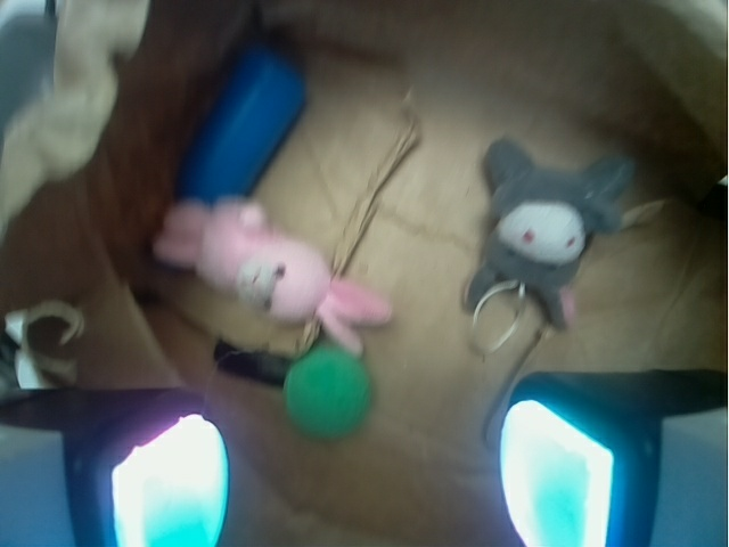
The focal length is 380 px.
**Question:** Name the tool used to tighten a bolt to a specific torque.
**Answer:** A torque wrench

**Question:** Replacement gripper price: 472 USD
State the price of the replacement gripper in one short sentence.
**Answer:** The replacement gripper costs 472 USD.

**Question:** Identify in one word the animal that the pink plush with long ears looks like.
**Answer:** Bunny

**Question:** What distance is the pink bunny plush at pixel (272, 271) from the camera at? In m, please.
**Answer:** 0.148 metres

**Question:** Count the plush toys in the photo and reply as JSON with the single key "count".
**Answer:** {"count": 2}

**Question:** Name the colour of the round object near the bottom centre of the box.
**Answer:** Green

